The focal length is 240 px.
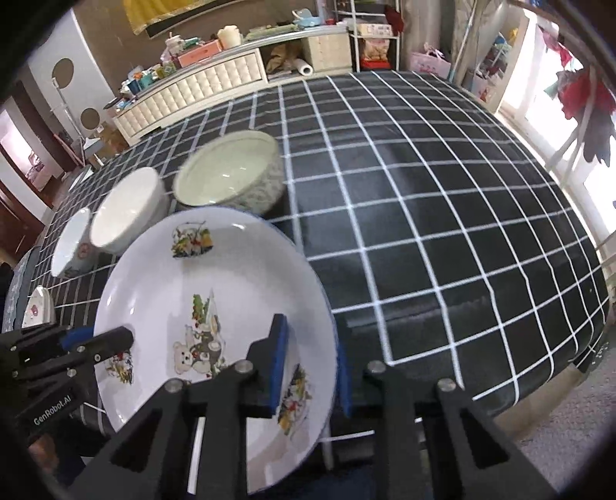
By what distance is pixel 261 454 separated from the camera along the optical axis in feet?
0.304

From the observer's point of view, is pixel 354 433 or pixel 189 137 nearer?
pixel 354 433

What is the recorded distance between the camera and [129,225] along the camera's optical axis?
17.8cm

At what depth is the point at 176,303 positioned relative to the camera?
14.9cm

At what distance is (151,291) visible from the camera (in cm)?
15.1

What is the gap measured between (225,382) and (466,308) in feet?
0.584

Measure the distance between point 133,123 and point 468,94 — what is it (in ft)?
6.355

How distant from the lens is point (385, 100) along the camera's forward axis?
1.021ft

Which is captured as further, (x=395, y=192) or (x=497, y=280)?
(x=395, y=192)

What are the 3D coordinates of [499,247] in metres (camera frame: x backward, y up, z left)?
(-0.173, 0.013, -0.185)

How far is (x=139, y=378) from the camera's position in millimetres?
125

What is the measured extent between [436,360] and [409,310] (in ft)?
0.146

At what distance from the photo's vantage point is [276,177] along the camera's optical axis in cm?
18.8

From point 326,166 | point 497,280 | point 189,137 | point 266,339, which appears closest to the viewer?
point 266,339

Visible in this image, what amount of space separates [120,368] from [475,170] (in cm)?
40.6

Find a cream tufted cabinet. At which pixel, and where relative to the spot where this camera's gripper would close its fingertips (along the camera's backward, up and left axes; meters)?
[200,83], offset (-0.965, 1.197, 0.703)

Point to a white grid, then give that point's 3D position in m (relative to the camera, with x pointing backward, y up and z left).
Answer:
(424, 215), at (-0.201, 0.042, -0.109)

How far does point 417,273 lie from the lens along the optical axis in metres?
0.178

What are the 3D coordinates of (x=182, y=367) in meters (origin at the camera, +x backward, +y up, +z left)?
(-0.130, -0.071, 0.084)
